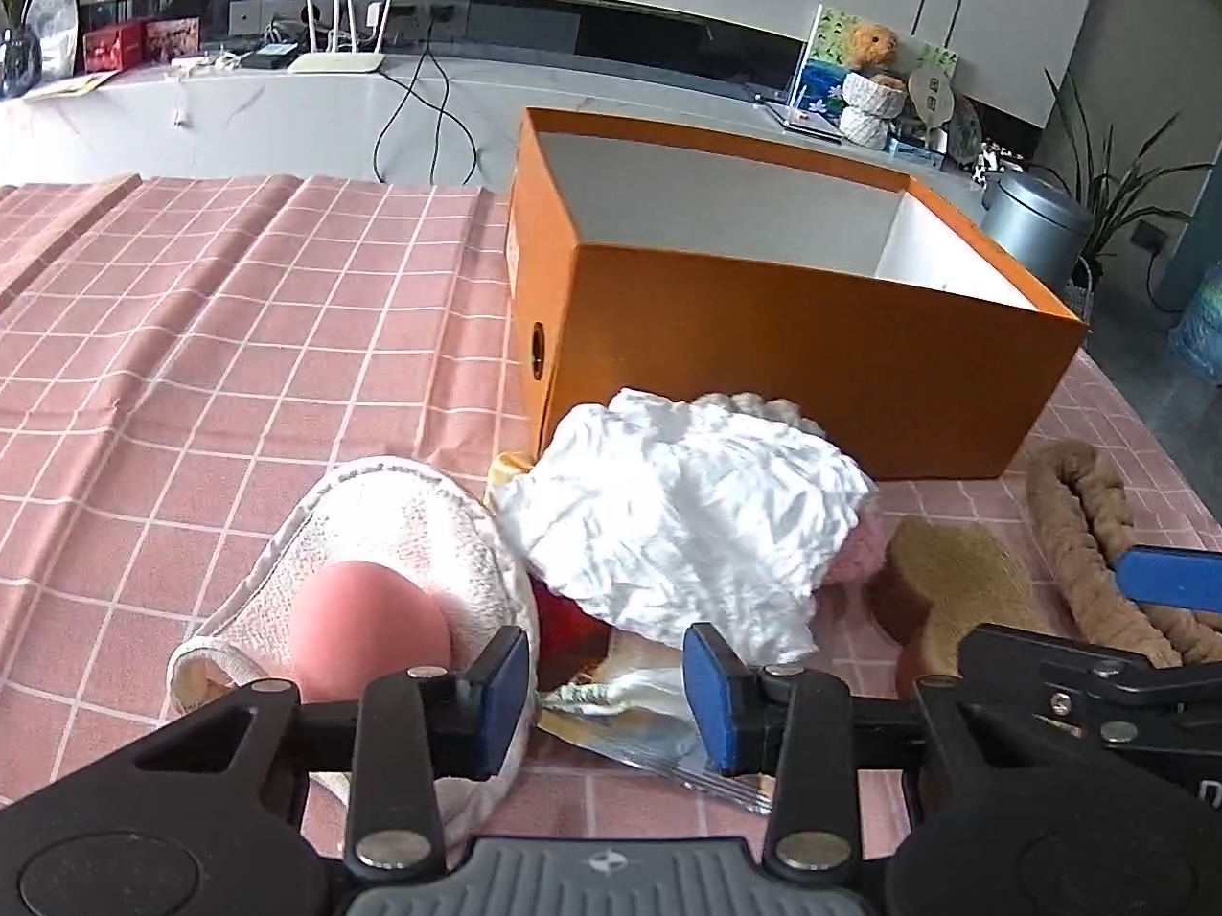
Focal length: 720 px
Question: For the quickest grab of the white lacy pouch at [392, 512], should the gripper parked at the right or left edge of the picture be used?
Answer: left

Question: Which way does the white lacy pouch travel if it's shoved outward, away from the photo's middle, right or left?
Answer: left

